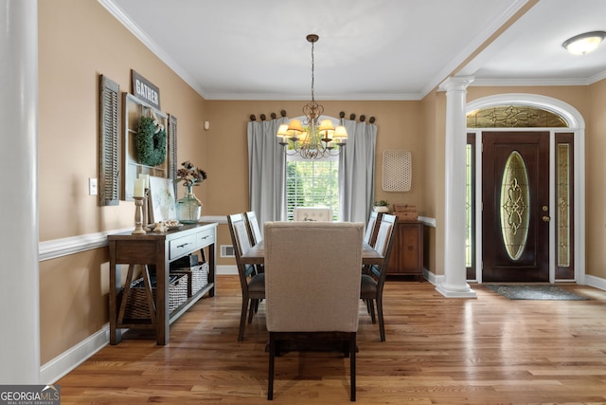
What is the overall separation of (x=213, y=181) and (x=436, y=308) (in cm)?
349

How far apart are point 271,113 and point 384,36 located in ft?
7.41

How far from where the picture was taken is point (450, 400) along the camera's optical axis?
6.33 ft

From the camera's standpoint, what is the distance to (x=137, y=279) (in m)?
2.98

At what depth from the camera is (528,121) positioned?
4.68m

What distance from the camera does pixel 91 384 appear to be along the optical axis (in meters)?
2.08

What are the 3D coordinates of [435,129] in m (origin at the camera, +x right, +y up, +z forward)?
(1.76, 0.97, 4.53)

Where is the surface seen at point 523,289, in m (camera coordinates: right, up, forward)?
(2.80, -1.11, 4.32)

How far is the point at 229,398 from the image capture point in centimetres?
194

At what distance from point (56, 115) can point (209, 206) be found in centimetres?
306

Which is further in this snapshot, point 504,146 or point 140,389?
point 504,146

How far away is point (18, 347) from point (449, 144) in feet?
13.6

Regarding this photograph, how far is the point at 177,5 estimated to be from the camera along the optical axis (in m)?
2.74

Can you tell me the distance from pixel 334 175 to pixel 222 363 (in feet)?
11.1

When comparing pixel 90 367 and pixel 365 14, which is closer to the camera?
pixel 90 367

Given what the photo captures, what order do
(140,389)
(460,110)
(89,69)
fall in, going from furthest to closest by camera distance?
1. (460,110)
2. (89,69)
3. (140,389)

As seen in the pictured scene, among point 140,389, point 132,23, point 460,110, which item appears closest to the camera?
point 140,389

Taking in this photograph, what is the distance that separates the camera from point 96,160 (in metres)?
2.55

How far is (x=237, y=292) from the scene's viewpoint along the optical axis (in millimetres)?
4156

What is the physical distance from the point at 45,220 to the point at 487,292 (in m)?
4.52

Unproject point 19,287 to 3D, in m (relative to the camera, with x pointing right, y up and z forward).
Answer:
(-1.10, -0.33, 1.32)

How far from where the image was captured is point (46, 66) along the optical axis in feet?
6.79

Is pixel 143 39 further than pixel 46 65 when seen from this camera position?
Yes
